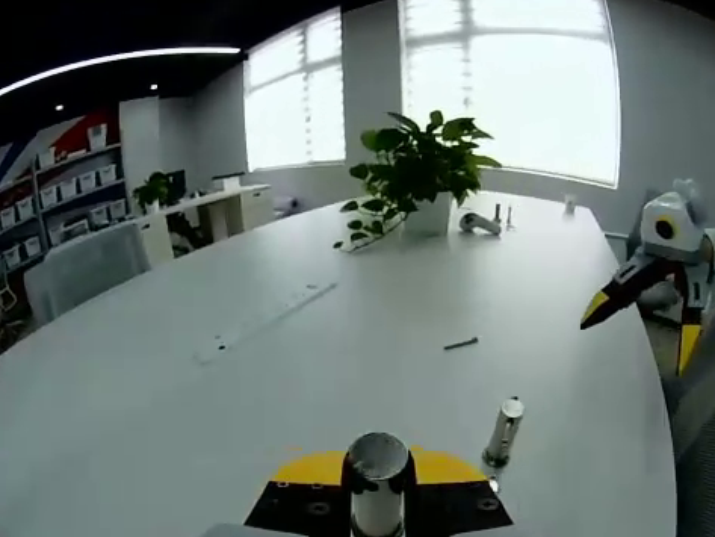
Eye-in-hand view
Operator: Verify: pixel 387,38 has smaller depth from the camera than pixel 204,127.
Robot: Yep.
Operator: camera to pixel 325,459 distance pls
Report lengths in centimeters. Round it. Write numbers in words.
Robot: Nine centimetres.
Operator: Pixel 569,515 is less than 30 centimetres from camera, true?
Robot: Yep.
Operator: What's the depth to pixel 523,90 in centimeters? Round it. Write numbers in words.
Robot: One hundred ninety-one centimetres.
